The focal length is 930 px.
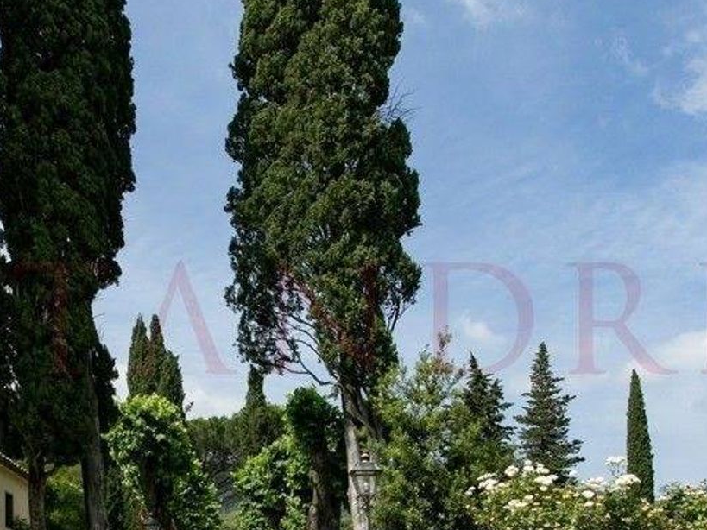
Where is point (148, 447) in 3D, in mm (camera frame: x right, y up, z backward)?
(-5093, -4539, -22489)

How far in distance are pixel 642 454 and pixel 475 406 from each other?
2729 centimetres

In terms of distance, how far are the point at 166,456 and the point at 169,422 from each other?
864mm

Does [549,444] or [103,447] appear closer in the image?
[103,447]

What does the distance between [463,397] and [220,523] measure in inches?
1187

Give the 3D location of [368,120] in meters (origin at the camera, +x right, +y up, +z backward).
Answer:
(0.20, 2.40, -16.28)

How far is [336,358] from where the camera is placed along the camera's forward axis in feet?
51.6

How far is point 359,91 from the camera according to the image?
16.4 m

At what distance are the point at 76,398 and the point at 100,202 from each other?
339 centimetres

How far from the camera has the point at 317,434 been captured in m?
18.3

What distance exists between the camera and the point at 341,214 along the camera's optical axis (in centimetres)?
1586

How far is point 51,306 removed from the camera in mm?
13971

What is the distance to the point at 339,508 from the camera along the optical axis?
18.9 meters

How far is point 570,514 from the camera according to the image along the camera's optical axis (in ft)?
32.3

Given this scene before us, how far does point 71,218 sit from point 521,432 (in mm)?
34169

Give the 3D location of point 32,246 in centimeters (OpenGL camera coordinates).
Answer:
(-486, 28, -1380)

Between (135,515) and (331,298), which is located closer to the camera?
(331,298)

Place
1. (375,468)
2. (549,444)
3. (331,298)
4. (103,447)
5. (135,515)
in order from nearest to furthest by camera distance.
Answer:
1. (375,468)
2. (331,298)
3. (103,447)
4. (135,515)
5. (549,444)

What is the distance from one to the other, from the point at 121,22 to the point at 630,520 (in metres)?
12.4

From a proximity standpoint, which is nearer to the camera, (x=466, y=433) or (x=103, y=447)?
(x=466, y=433)

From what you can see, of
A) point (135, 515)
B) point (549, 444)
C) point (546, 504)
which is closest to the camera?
point (546, 504)

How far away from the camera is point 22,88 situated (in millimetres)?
14144

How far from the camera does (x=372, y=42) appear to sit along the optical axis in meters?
16.5
